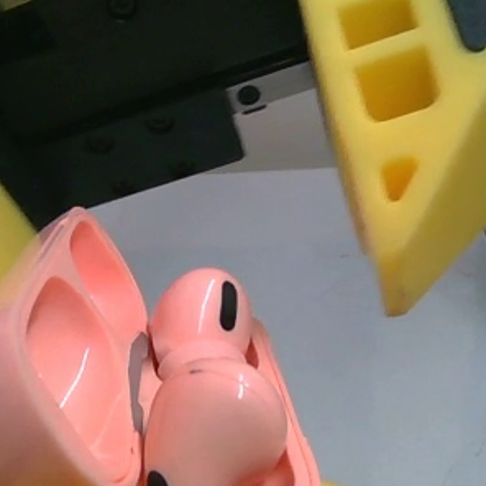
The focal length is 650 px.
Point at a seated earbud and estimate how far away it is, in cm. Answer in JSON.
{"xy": [217, 434], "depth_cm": 6.5}
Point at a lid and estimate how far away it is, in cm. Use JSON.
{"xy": [41, 426], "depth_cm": 5.4}
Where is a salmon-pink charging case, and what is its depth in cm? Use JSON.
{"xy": [35, 386], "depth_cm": 5.5}
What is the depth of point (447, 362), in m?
0.388
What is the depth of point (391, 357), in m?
0.398
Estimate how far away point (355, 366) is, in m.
0.395
